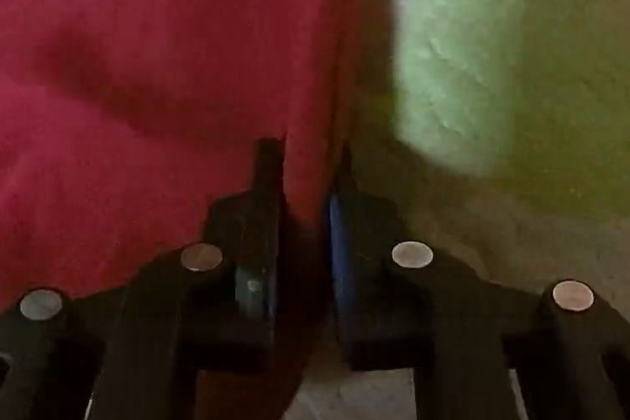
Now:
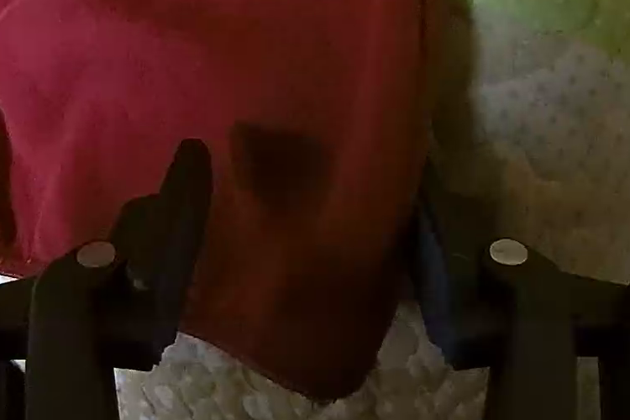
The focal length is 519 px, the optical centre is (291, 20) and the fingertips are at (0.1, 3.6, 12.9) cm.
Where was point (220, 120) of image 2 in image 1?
[152, 210]
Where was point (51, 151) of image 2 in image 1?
out of view
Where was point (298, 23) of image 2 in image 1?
[234, 131]
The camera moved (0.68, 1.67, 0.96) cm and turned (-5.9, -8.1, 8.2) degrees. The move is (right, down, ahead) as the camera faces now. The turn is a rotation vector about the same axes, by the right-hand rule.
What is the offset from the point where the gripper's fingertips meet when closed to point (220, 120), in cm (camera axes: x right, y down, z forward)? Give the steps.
Match in image 1: (152, 210)
Lens distortion: too large to triangulate
Depth: about 14.2 cm
Right of the camera = (x - centre x) * depth / focal length = (220 - 291) * 14.2 / 519 = -1.9 cm
Down from the camera = (y - centre y) * depth / focal length = (120 - 20) * 14.2 / 519 = 2.7 cm
From the fingertips = (right, down, depth) - fingertips = (-1.9, 2.7, 14.2) - (0.1, 3.6, 12.9) = (-2.0, -0.9, 1.3) cm
Between the fingers? maybe
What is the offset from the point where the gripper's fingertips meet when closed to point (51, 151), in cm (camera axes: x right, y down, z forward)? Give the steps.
Match in image 1: out of view, so can't triangulate
Depth: about 16.8 cm
Right of the camera: about -8.6 cm
Down from the camera: about 4.7 cm
From the fingertips = (right, down, depth) - fingertips = (-8.6, 4.7, 16.8) - (0.1, 3.6, 12.9) = (-8.7, 1.1, 3.9) cm
Between the fingers? no
